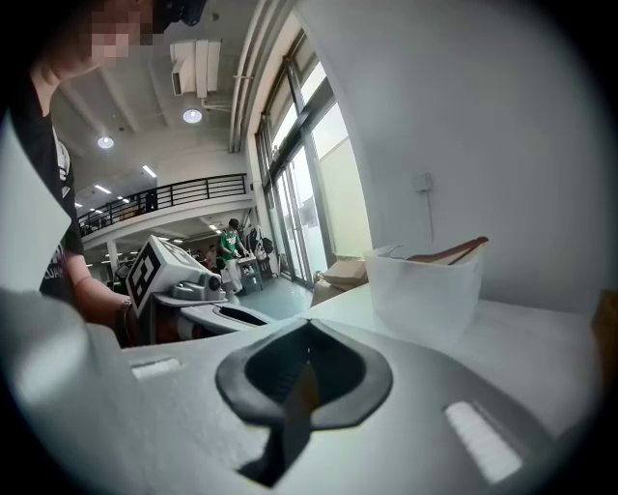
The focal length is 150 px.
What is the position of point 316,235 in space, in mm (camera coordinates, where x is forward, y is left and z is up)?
(2279, -95, 152)

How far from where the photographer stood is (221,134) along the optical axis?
4186mm

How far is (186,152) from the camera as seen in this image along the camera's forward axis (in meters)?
3.737

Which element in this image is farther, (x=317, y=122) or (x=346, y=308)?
(x=317, y=122)

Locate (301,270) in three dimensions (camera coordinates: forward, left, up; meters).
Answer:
(2.985, 0.175, -0.522)

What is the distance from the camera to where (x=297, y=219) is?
2693mm

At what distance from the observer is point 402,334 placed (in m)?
0.380

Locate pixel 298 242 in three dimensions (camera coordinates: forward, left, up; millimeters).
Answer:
(2787, 218, 56)

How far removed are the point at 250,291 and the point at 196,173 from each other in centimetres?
445.2

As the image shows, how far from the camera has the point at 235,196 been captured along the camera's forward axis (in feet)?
15.163

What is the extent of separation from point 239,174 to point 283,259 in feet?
11.372

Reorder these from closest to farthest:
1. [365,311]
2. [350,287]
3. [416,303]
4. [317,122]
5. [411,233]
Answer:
1. [416,303]
2. [365,311]
3. [411,233]
4. [350,287]
5. [317,122]

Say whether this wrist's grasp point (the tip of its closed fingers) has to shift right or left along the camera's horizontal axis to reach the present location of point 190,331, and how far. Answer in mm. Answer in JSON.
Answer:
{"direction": "left", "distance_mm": 89}

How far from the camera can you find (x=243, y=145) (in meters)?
4.465

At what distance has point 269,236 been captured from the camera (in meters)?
4.292

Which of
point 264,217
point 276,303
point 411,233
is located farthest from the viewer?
point 264,217

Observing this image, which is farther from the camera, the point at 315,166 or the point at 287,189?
the point at 287,189

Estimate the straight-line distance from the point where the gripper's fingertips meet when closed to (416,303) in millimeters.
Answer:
403

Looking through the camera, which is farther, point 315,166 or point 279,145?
point 279,145

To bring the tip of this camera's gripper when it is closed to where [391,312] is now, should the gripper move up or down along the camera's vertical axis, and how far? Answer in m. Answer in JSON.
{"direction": "down", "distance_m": 0.181}

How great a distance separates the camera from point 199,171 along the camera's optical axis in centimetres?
404.1

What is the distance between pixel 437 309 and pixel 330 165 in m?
1.808

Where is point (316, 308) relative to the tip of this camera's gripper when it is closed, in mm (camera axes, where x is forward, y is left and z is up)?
(572, -37, -259)

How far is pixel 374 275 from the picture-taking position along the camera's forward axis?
0.502 m

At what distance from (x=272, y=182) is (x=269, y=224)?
4.507 feet

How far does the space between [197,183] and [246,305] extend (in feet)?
14.837

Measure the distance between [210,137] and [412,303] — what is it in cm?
681.0
